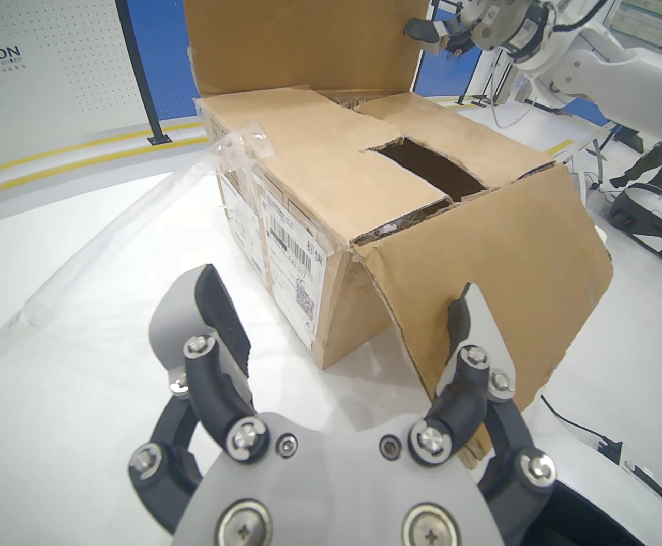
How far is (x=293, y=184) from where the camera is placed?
0.478ft

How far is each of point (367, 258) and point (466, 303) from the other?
0.048 metres

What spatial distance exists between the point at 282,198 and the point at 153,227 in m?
0.288

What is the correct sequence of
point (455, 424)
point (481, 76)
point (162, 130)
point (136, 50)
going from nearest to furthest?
point (455, 424), point (136, 50), point (162, 130), point (481, 76)

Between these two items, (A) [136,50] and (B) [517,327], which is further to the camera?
(A) [136,50]

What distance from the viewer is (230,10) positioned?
7.80 inches

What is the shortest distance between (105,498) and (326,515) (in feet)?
0.734

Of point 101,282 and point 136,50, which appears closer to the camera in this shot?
point 101,282

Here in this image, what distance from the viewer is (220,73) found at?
0.225 m

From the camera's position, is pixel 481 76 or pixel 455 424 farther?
pixel 481 76

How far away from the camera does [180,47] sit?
4.922 feet

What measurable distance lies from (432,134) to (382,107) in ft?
0.295

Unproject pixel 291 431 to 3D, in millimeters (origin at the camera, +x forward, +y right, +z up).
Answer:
(60, -11, -40)

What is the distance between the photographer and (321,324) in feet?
0.600

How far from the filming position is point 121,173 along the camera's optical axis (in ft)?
4.780

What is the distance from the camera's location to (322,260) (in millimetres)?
142

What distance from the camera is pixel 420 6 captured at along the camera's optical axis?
0.282 metres

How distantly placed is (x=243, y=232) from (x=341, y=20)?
25.4 centimetres

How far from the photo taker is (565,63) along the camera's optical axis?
26.7 centimetres

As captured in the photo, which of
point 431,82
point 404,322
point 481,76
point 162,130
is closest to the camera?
point 404,322

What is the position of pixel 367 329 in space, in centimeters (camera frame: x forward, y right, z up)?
(22.6, 2.8, -5.2)

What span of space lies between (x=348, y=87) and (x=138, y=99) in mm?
2089

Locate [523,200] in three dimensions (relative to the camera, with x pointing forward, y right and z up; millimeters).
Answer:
(182, 141, 55)
